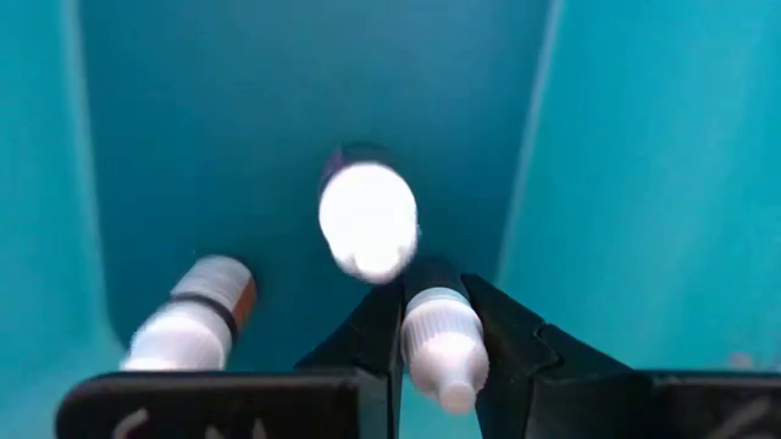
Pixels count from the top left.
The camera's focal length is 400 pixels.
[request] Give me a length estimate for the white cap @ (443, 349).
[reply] 0.9 inches
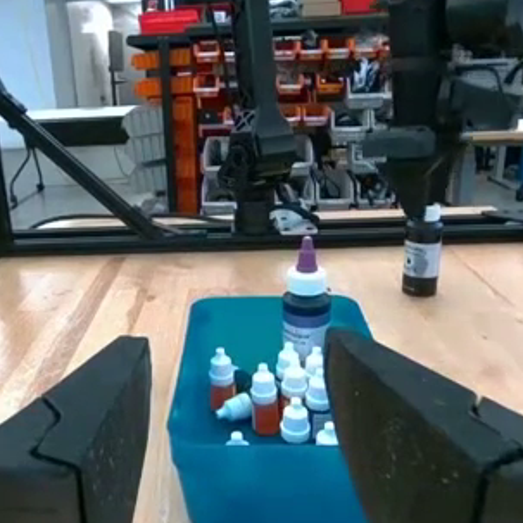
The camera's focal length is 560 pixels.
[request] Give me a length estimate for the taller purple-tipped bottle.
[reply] 3.3 inches
